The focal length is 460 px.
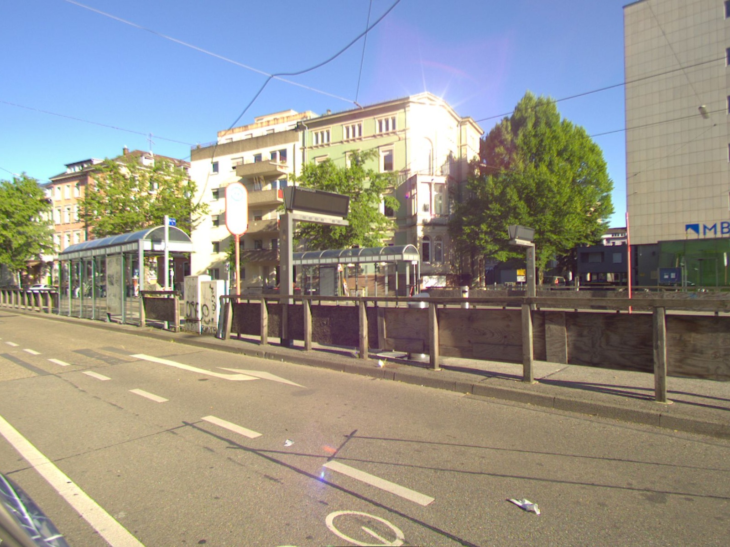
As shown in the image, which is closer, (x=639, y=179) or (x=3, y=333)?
(x=3, y=333)

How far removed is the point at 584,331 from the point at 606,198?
106 feet

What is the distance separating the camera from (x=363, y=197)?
34065 mm

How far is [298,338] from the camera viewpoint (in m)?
8.80

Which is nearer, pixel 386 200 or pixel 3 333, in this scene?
pixel 3 333

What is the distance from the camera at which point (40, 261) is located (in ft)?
199

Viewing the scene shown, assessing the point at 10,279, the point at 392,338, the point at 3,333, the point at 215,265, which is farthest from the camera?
the point at 10,279

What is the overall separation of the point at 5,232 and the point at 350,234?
50.7m

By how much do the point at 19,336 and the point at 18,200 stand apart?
183ft

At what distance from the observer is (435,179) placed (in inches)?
1449

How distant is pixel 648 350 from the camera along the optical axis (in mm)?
4773

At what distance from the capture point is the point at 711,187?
3164 centimetres

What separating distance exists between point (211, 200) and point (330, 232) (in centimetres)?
2005

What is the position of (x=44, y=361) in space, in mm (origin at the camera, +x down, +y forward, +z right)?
(1627, 8865, -6108)

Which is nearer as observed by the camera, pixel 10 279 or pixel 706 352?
pixel 706 352

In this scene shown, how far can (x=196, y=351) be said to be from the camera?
387 inches

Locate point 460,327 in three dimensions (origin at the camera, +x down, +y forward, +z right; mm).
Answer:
(730, 6374, 1348)

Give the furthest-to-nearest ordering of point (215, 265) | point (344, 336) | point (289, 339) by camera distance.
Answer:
point (215, 265) → point (289, 339) → point (344, 336)

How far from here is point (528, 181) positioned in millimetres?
29911

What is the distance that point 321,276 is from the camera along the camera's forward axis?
25.5m

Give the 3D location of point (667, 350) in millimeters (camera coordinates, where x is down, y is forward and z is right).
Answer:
(774, 4646, 3141)

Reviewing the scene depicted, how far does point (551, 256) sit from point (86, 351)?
37.2 m

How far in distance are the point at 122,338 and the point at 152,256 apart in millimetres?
5130
